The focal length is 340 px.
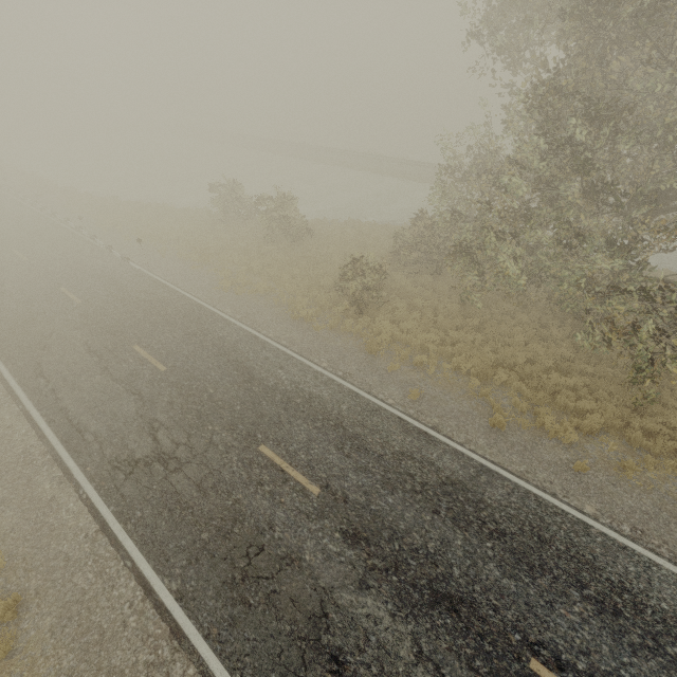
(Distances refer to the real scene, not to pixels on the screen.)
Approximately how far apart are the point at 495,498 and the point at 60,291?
67.3ft

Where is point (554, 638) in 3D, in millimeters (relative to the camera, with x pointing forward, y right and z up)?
(6523, 4169, -5779)

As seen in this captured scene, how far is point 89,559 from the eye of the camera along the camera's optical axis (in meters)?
7.83

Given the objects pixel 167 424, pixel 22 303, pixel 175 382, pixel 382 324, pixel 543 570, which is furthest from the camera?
pixel 22 303

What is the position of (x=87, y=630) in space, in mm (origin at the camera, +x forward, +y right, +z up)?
(6828, -5068, -5900)

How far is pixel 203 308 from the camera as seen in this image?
51.7 ft

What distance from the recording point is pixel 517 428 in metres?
10.7

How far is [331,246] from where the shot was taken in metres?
20.6

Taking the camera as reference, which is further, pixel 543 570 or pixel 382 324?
pixel 382 324

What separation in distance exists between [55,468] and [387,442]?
9.49 m

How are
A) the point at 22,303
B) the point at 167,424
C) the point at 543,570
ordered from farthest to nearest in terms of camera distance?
the point at 22,303
the point at 167,424
the point at 543,570

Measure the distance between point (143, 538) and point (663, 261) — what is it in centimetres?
2923

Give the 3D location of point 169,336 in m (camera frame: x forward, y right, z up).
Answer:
(13.90, -6.93, 0.07)

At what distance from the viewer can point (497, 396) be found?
1176 centimetres

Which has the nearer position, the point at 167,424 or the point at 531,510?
the point at 531,510

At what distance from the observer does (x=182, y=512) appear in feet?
27.7

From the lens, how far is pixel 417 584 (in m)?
7.20

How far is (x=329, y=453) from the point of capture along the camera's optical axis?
968 cm

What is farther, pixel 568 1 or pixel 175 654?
pixel 568 1
